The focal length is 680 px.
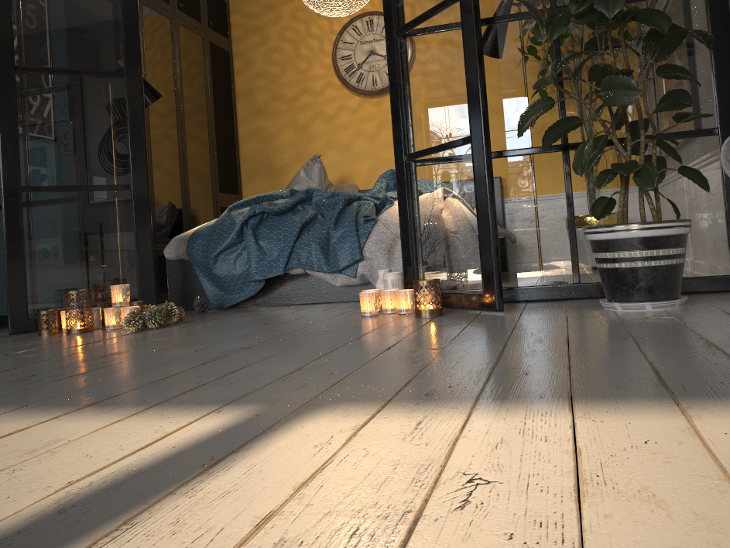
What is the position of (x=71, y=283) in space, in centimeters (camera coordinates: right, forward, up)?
(-136, 321, -4)

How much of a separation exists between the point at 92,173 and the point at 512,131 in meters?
1.97

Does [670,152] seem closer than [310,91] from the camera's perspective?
Yes

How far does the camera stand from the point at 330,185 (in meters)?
5.09

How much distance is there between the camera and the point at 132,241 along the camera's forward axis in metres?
3.35

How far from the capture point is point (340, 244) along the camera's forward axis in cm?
349

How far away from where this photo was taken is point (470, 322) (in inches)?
92.9

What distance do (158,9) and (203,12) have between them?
72cm

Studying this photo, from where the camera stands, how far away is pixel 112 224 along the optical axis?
130 inches

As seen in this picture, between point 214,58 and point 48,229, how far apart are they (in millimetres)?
3041

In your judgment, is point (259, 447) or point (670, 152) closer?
point (259, 447)

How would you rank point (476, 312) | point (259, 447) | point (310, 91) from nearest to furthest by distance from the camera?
point (259, 447), point (476, 312), point (310, 91)

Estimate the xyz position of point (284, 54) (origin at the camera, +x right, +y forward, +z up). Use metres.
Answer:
(-0.72, 5.96, 1.94)

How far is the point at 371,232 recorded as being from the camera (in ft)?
11.4

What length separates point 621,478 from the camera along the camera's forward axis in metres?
0.78

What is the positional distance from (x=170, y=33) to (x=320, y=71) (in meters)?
1.34

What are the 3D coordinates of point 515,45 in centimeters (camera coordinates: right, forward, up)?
(65, 286, 98)

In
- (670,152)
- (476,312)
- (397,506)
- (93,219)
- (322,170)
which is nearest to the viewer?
(397,506)

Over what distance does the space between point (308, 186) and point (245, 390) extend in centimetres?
362

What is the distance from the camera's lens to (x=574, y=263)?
9.32ft

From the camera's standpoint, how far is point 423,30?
9.10 ft

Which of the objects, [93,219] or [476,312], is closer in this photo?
[476,312]

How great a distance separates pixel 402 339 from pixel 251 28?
4795 millimetres
